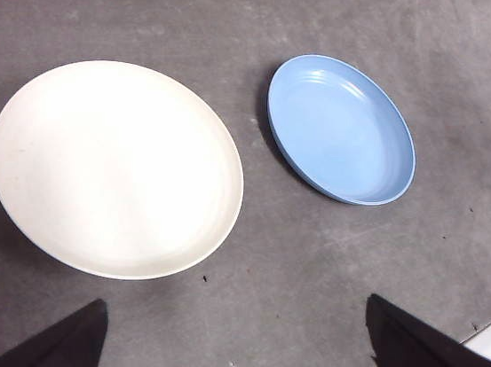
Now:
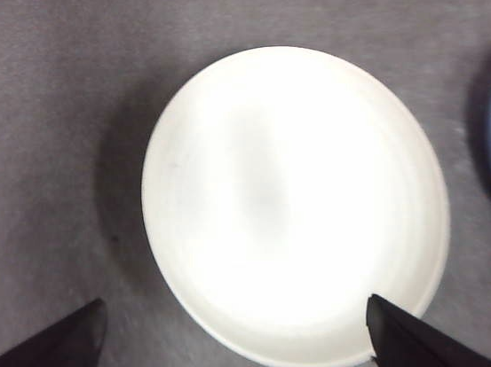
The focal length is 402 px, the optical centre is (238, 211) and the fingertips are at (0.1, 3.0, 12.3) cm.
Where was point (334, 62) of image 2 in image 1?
[151, 74]
